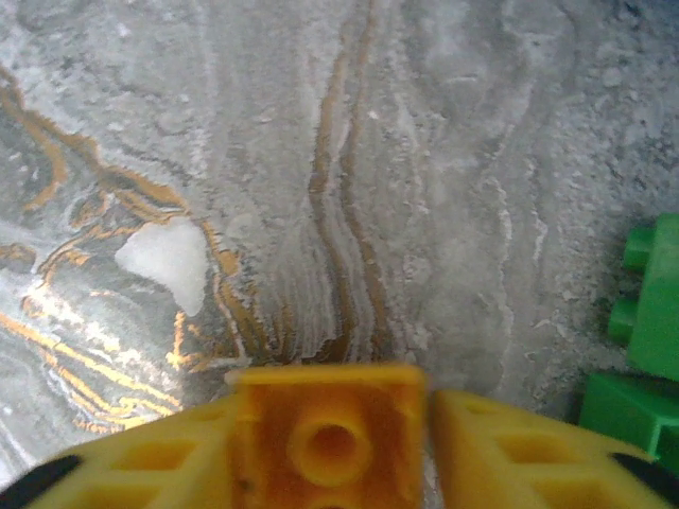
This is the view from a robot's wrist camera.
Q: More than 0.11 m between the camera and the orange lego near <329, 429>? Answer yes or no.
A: no
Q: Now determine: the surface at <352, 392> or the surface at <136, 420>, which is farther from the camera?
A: the surface at <136, 420>
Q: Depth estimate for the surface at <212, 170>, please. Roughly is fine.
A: 0.09 m
